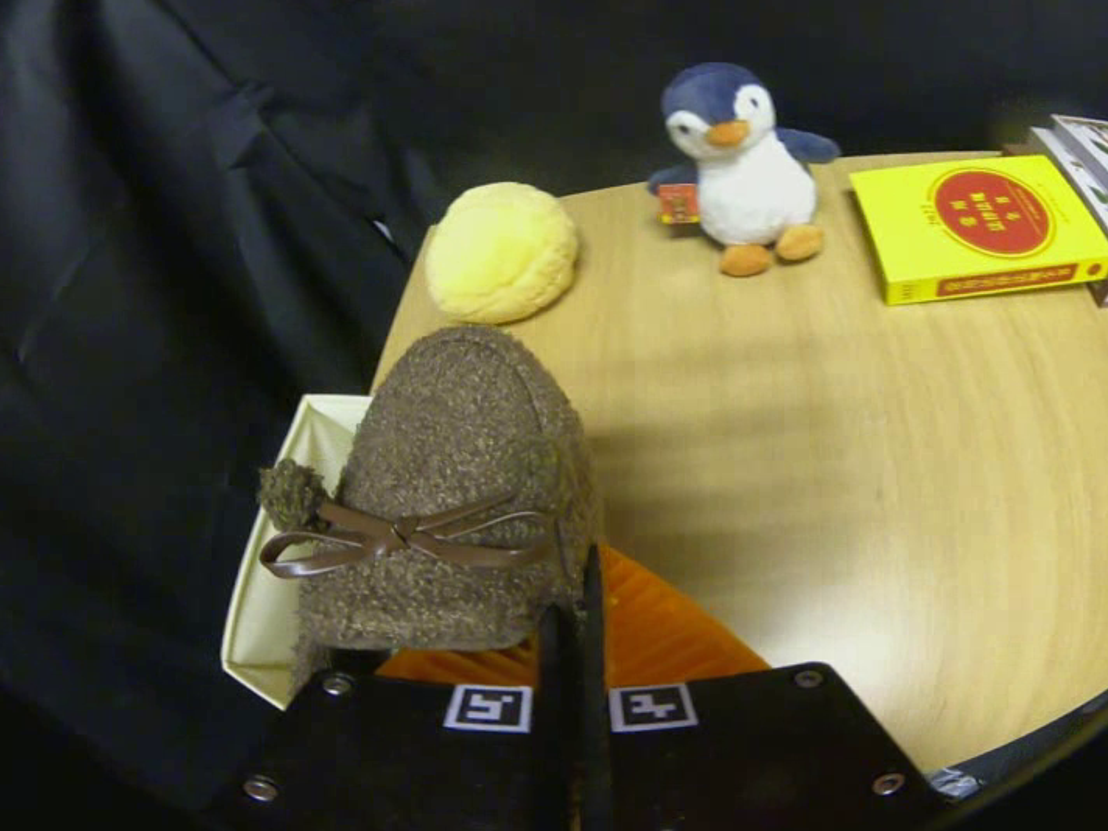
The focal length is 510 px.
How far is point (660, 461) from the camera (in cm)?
40.5
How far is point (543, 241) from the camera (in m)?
0.48
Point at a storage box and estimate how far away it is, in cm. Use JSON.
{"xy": [265, 627], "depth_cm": 26.6}
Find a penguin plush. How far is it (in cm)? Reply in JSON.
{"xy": [743, 168], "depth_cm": 41.9}
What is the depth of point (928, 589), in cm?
26.6
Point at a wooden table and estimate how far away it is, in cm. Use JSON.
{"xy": [903, 464], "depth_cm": 33.2}
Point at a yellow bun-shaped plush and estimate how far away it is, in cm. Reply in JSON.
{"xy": [501, 252], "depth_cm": 47.2}
